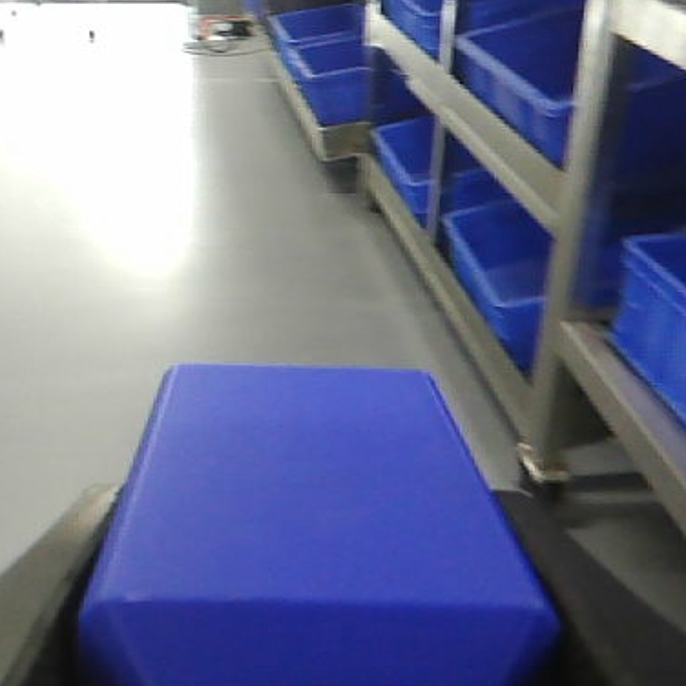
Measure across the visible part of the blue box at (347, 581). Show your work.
True span ~ 4.5 cm
Endpoints: (92, 581), (537, 581)
Apparent span = 537 - 92 = 445 px
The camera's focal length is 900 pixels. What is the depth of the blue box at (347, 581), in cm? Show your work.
Depth = focal length * true span / apparent span = 900 * 4.5 / 445 = 9.1 cm
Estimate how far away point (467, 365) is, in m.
1.974
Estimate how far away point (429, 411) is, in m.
0.152
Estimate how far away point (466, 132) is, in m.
1.812
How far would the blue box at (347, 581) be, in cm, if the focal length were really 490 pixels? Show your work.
Depth = focal length * true span / apparent span = 490 * 4.5 / 445 = 5.0 cm
